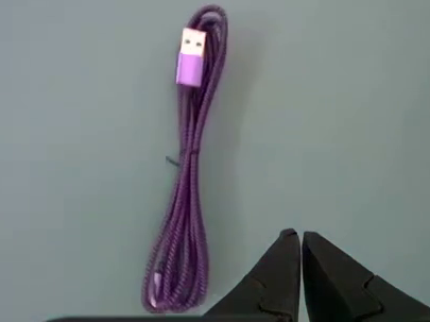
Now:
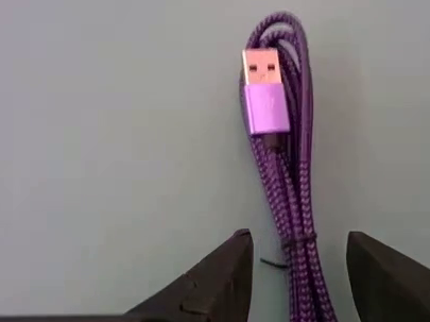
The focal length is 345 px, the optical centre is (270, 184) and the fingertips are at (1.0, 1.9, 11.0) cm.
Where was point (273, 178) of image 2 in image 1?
[183, 111]
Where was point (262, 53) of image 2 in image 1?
[195, 33]
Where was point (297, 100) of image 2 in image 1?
[212, 72]
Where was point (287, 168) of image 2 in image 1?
[193, 109]
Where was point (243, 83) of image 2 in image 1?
[179, 49]
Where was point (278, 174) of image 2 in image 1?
[187, 111]
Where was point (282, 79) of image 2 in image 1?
[205, 52]
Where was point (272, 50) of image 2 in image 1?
[202, 33]
